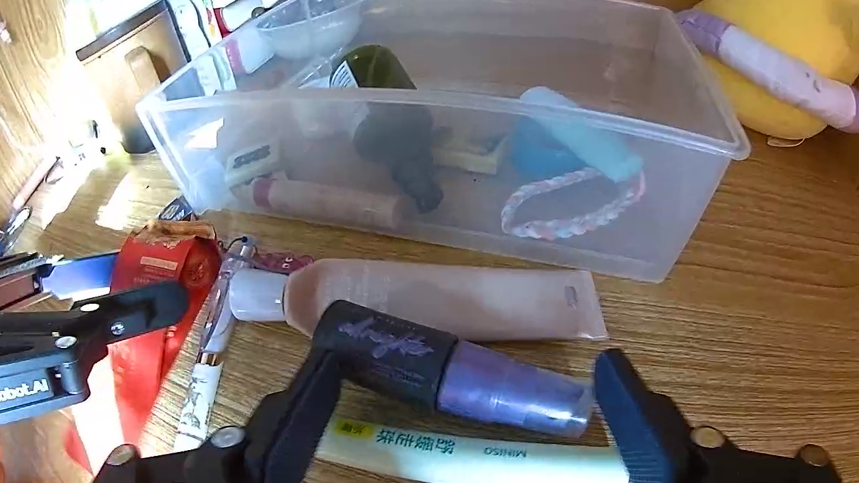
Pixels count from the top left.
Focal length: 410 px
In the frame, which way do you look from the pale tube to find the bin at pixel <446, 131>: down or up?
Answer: up
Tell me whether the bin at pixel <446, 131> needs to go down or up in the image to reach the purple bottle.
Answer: down
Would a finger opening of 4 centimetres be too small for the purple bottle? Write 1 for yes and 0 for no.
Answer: 0
